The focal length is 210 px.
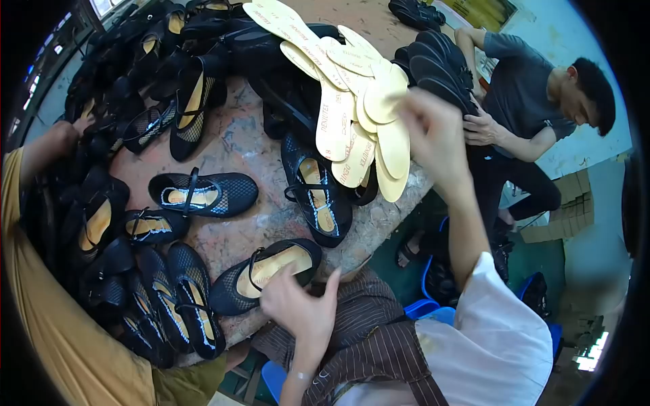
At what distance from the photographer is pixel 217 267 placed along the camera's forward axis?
38.1 centimetres

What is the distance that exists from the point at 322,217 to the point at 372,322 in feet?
0.79

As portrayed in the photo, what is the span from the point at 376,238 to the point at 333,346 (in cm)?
23.7

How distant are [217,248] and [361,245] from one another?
29.6 cm

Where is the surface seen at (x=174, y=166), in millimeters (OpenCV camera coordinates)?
(-342, -91, 395)

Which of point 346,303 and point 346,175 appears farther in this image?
point 346,303

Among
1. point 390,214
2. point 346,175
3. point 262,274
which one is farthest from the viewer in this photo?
point 390,214

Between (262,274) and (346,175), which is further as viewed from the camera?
(262,274)

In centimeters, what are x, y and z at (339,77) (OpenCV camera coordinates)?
(2.9, -19.9, 28.0)

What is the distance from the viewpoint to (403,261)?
1085 millimetres

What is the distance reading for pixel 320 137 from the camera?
0.863 feet

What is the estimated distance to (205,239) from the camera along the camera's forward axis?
0.38m

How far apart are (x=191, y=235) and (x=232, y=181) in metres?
0.15

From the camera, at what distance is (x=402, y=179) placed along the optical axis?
0.32m

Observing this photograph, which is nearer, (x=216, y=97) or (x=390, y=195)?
(x=390, y=195)

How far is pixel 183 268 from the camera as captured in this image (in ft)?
1.07

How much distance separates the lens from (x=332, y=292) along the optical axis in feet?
0.94

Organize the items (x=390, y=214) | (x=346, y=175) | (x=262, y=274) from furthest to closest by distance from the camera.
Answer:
(x=390, y=214)
(x=262, y=274)
(x=346, y=175)

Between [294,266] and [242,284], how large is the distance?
0.454 ft

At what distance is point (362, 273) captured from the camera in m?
0.48

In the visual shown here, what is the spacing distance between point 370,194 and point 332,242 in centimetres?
11.0

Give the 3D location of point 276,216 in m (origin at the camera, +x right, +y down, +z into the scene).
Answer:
(-0.086, 0.021, 0.402)

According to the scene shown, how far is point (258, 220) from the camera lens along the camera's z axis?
399 millimetres
